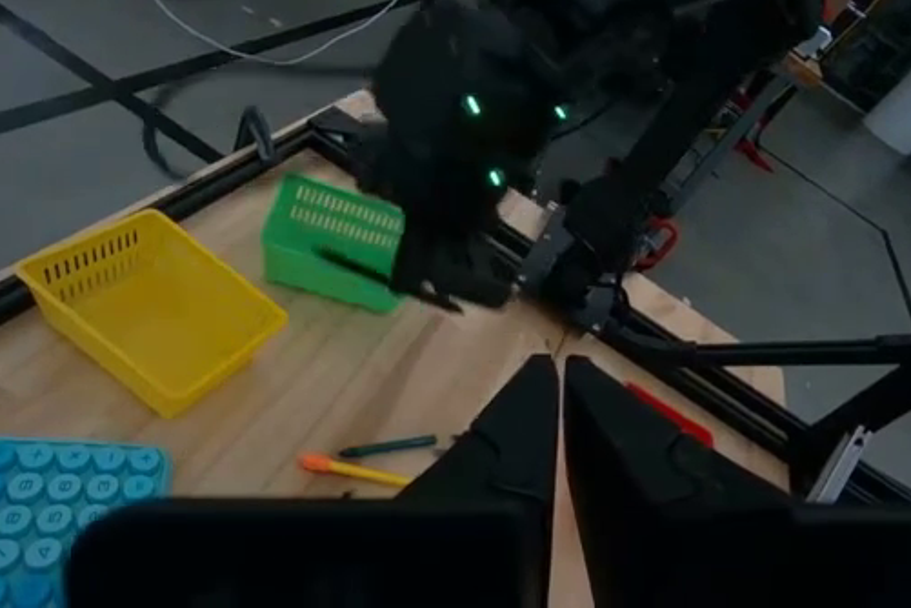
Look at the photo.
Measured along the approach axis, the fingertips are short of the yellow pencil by 11.4 inches.
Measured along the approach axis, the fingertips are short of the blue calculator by 7.3 inches.
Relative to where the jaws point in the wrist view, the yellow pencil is 9.1 inches down.
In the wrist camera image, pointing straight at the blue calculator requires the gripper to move down.
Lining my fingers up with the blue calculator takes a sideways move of 11.9 inches to the left.
